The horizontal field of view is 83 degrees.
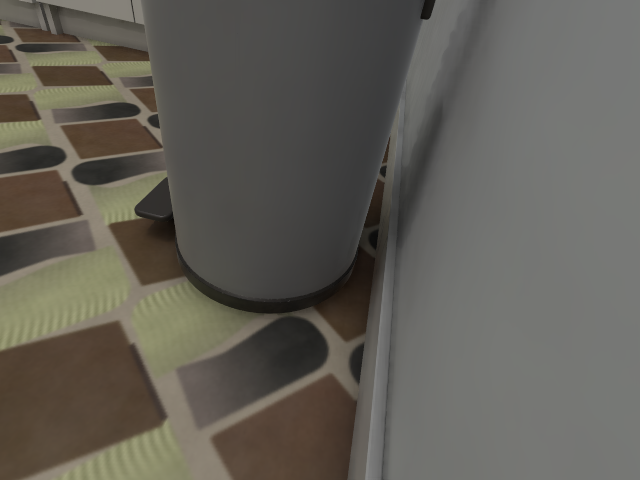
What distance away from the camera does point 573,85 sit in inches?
5.05

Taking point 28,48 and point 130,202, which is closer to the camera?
point 130,202

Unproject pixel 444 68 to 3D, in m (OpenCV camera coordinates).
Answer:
(0.140, -0.193, 0.408)

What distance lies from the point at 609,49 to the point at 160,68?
29.1 cm

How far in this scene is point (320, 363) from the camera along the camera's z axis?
39.3 cm

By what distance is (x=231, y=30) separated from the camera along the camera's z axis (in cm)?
23.8

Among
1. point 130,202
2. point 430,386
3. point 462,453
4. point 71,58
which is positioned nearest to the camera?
point 462,453

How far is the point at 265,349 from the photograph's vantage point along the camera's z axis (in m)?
0.396

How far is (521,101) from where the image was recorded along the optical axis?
17.0 cm

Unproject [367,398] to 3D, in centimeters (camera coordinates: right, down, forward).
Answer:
(4.1, 13.6, 31.2)

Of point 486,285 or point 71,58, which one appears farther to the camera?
point 71,58

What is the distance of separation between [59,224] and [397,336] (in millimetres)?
467

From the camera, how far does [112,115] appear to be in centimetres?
73.8

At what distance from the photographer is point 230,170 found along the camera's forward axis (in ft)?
1.011

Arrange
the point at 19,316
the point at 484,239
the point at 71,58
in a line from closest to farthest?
the point at 484,239
the point at 19,316
the point at 71,58

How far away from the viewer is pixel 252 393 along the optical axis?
35.8 centimetres

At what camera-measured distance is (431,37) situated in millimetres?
615

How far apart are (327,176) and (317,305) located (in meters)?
0.190

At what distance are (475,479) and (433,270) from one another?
0.138 meters

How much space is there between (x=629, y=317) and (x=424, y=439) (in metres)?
0.138

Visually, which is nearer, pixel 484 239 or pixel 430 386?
pixel 484 239

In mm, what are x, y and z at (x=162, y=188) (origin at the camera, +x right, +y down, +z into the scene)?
(-222, -73, 511)

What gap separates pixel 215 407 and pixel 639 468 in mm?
337
